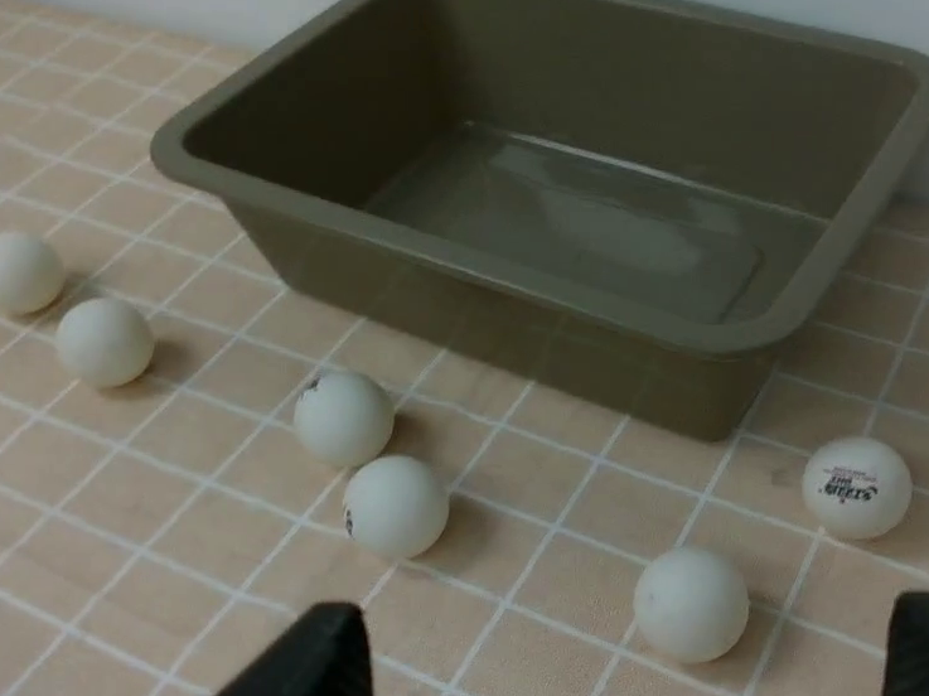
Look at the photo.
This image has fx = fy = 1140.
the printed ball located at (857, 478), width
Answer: 3.8 cm
